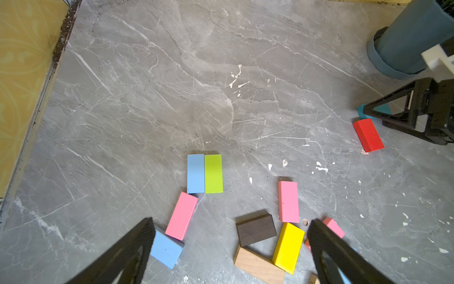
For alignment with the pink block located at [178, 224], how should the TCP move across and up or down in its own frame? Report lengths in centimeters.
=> It's 7.6 cm to the left and 13.3 cm down in the gripper's frame.
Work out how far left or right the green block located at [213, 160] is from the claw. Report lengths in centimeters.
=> Looks like 2.5 cm to the left.
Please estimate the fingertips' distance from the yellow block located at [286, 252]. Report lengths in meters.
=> approx 0.208 m
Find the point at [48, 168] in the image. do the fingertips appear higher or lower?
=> In the image, the fingertips appear lower than the point at [48, 168].
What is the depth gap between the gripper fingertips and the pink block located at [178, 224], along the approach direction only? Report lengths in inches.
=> That'd be 3.9 in.
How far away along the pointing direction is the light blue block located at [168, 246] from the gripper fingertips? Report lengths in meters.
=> Estimated 0.078 m.
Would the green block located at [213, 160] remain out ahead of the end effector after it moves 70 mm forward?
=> Yes.
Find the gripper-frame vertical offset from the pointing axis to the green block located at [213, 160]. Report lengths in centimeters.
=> Shift 6.9 cm down.
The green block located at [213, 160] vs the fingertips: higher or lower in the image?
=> The green block located at [213, 160] is higher in the image.
